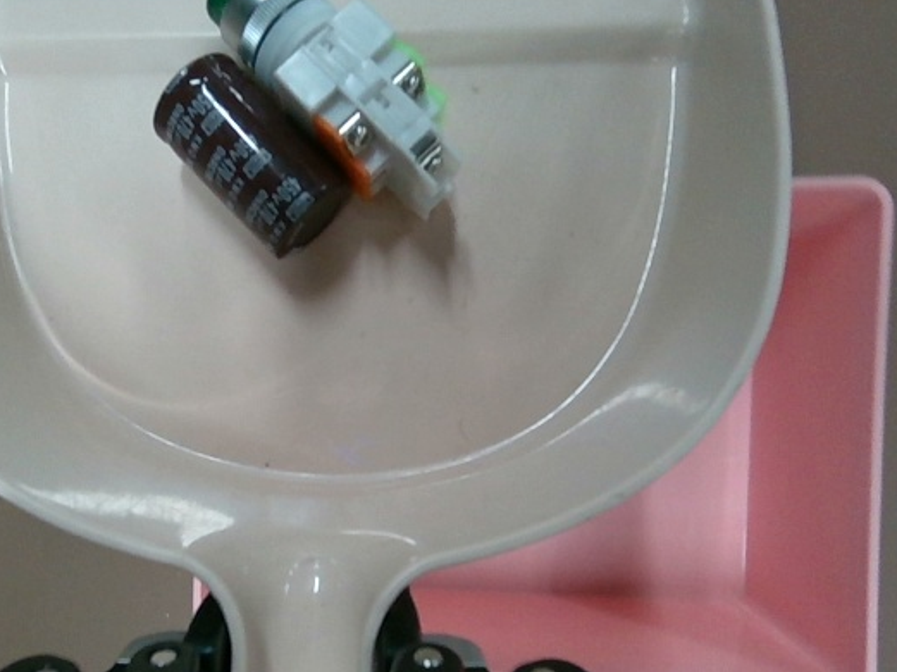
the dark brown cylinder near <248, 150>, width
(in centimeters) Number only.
3.0
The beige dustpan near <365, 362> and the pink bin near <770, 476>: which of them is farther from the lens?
pink bin
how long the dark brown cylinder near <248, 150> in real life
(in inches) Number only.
2.4
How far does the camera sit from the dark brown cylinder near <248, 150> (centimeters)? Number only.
18.7
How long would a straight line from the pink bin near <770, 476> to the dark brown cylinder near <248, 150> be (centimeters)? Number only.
34.4
